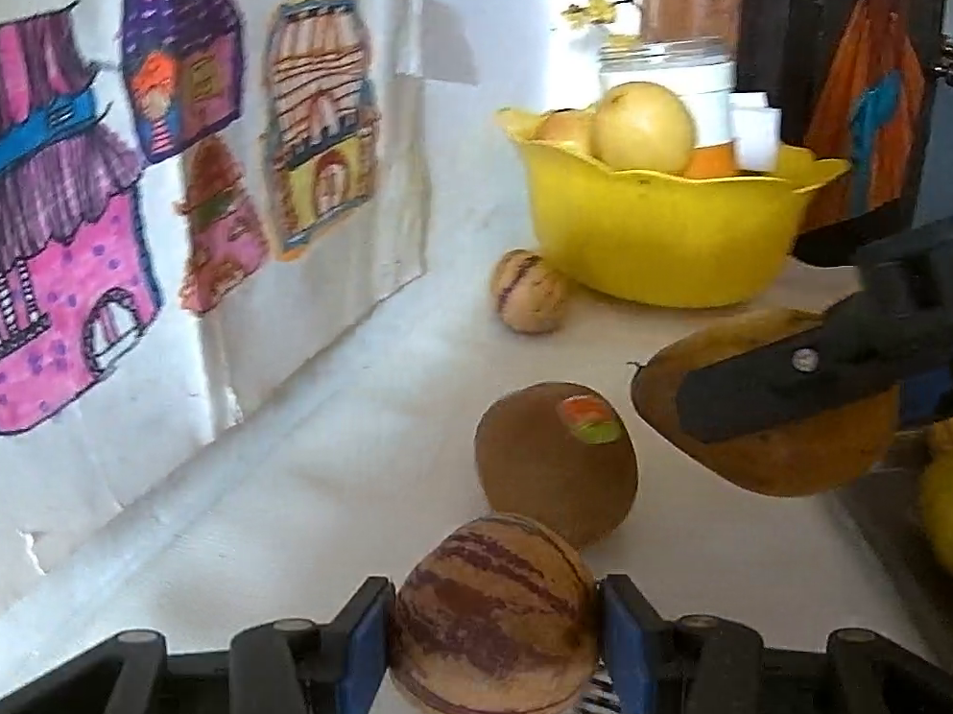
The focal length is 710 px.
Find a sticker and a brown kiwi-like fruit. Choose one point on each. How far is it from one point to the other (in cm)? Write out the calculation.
Sticker: at (33, 186), depth: about 15.5 cm
Brown kiwi-like fruit: at (555, 454), depth: about 23.7 cm
Difference across the image: about 16.3 cm
Depth difference = 23.7 - 15.5 = 8.2 cm
Total distance = sqrt(difference across the image^2 + depth difference^2) = sqrt(16.3^2 + 8.2^2) = 18.2 cm
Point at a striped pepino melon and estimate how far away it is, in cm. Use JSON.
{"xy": [490, 645], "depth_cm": 12.8}
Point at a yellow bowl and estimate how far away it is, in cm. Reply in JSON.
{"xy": [651, 238], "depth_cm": 38.0}
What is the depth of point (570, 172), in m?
0.378
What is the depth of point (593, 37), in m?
0.427
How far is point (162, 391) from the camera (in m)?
0.217
